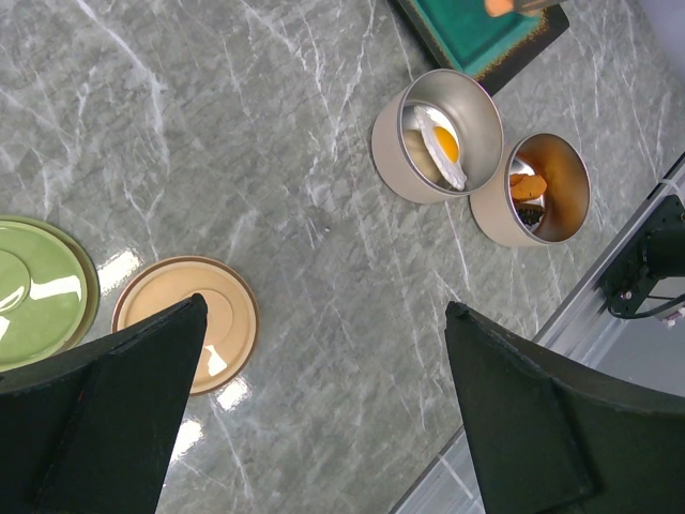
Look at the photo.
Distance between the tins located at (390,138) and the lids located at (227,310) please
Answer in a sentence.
The segment joining the tins located at (390,138) and the lids located at (227,310) has a length of 20.6 cm.
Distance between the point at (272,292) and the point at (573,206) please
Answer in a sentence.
The segment joining the point at (272,292) and the point at (573,206) has a length of 33.8 cm.
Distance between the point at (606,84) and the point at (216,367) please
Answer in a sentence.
The segment joining the point at (606,84) and the point at (216,367) has a length of 60.2 cm.
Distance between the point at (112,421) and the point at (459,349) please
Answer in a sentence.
The segment joining the point at (112,421) and the point at (459,349) has a length of 9.7 cm.
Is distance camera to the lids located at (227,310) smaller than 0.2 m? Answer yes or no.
No
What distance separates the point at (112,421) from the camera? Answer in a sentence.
The depth of the point at (112,421) is 9.0 cm.
